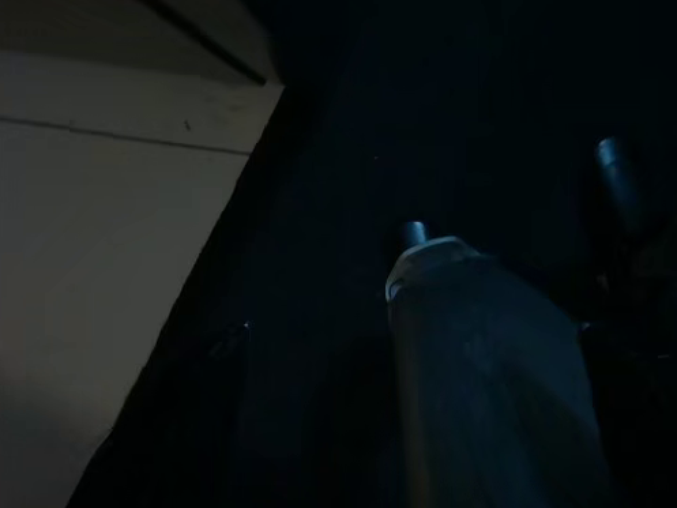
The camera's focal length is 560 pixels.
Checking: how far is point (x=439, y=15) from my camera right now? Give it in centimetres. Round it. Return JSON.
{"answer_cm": 59}
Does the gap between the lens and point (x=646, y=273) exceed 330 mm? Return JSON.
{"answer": true}
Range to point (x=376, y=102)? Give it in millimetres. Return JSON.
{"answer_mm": 607}
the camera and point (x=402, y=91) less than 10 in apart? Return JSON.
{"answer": false}
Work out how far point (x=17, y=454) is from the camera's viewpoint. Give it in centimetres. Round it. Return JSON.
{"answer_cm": 84}
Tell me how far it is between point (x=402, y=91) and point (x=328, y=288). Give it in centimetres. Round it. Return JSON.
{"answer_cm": 23}
